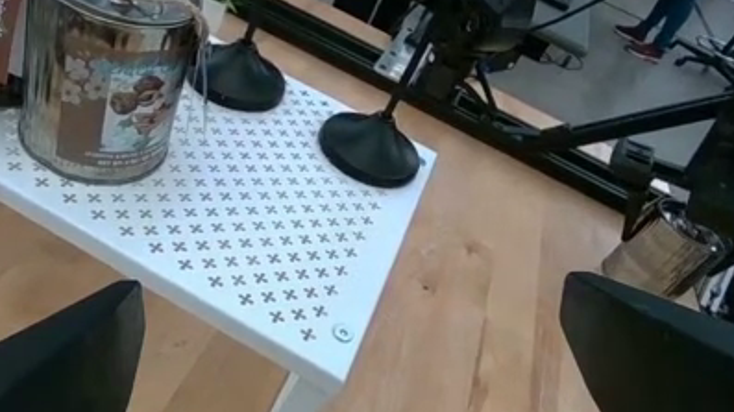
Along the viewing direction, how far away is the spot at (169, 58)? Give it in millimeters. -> 255 millimeters
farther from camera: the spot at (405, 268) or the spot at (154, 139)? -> The spot at (405, 268)
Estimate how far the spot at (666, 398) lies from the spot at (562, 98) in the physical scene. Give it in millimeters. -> 3209 millimeters
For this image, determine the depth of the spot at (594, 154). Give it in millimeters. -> 870 millimeters
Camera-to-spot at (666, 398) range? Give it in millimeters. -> 87 millimeters
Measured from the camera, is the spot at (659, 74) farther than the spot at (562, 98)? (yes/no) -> Yes
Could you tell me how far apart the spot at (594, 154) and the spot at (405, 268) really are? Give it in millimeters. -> 446 millimeters
